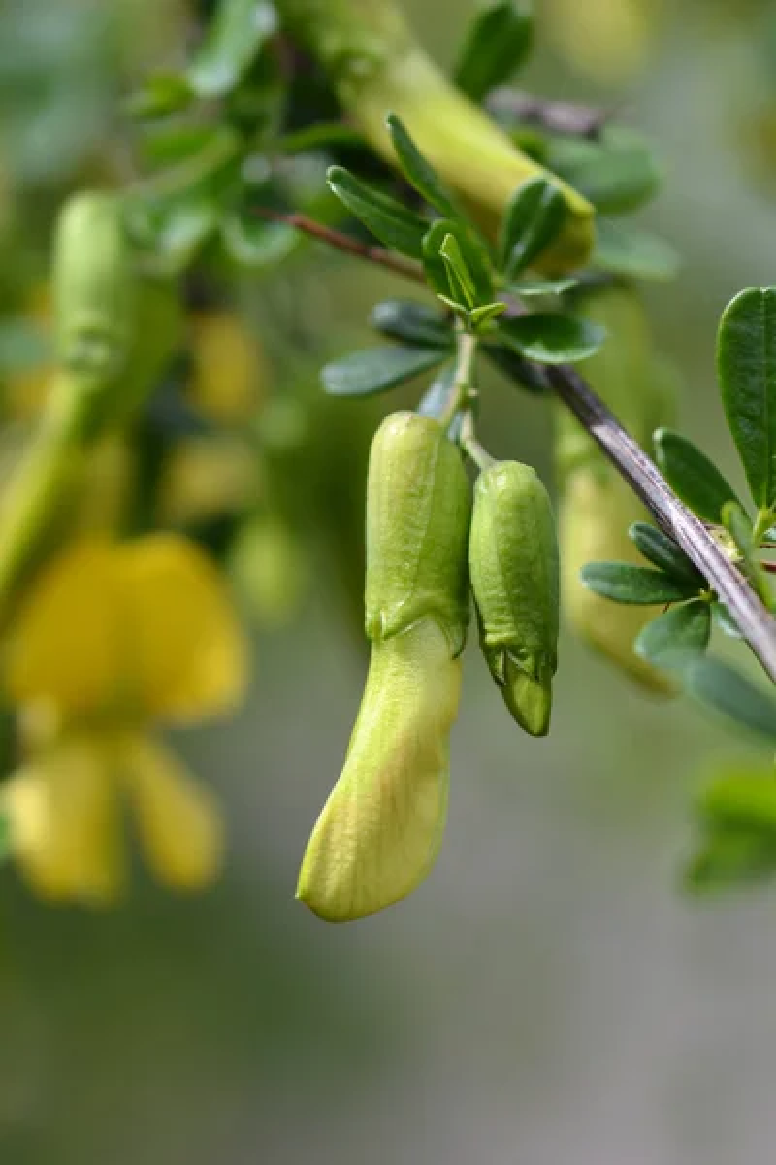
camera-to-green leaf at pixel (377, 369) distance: 0.127 metres
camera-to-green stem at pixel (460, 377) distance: 0.119 metres
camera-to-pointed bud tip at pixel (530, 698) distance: 0.109 metres
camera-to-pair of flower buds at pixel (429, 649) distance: 0.113 metres
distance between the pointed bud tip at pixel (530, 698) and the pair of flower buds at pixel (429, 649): 0.007 metres
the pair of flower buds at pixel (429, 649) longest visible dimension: 0.025 metres
